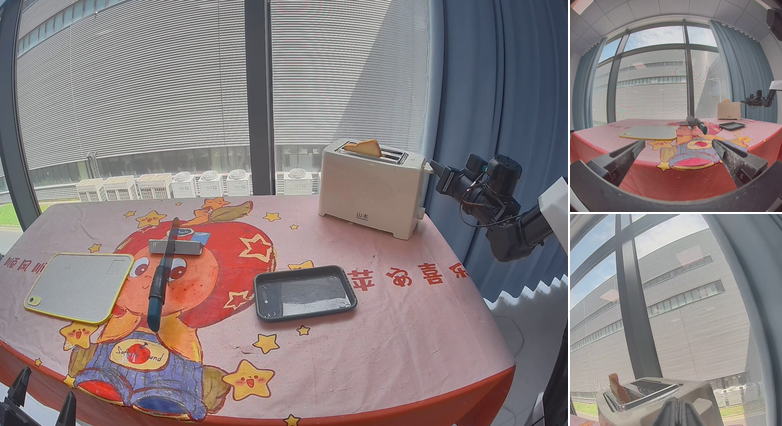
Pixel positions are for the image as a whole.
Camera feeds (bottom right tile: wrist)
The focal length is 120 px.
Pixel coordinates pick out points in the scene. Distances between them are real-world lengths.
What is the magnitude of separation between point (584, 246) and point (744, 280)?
180.7 cm

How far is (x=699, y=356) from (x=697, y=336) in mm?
91

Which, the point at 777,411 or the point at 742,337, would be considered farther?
the point at 742,337

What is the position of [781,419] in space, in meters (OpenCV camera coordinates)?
(0.353, 0.318, 0.249)

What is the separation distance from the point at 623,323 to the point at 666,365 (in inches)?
11.94

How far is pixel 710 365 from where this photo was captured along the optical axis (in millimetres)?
521

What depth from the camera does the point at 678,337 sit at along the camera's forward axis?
58.6 cm

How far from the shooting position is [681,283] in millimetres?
625

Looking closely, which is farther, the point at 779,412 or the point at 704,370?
the point at 704,370

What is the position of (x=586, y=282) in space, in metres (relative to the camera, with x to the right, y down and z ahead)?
(-0.785, -0.356, 0.960)

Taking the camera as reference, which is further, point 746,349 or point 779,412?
point 746,349

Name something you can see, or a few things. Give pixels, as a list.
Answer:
- toaster [641,411]

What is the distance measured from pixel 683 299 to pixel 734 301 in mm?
234

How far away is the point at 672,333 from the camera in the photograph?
0.598 metres

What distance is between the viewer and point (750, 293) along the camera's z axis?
0.397 metres

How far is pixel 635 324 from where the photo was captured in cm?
60.4

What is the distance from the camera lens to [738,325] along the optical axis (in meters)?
0.507

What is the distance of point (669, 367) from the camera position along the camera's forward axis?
57.7 centimetres
